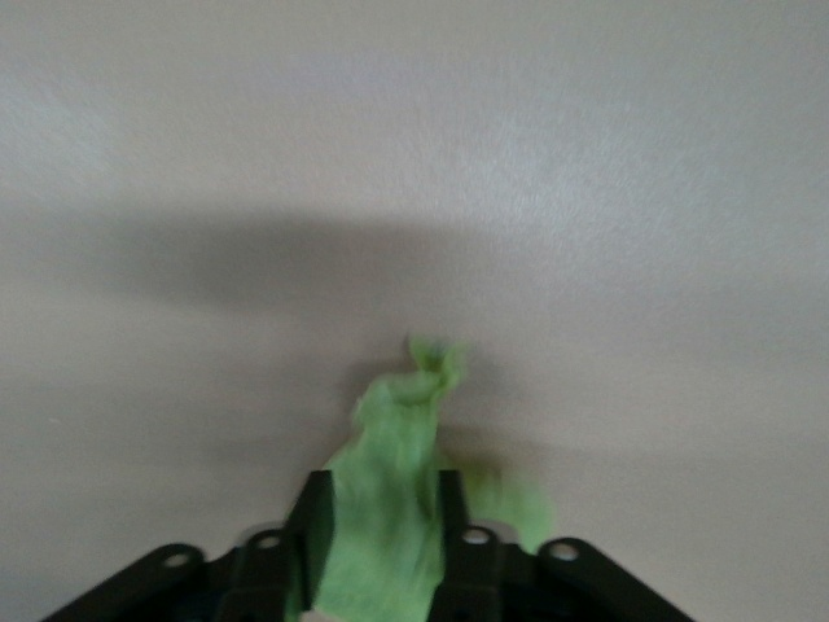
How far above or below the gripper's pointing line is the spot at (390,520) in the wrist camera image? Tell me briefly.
About 1.2 cm down.
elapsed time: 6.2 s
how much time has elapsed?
6.2 seconds
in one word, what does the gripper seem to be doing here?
grasping
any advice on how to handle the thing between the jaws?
it looks soft and floppy, so pinch a good fold of it and lift it slowly.
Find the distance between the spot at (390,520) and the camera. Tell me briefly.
Around 17.1 cm.
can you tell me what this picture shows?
a slightly blurry view of a black two-jaw gripper with a soft, crumpled green thing between its jaws, over a plain pale surface.
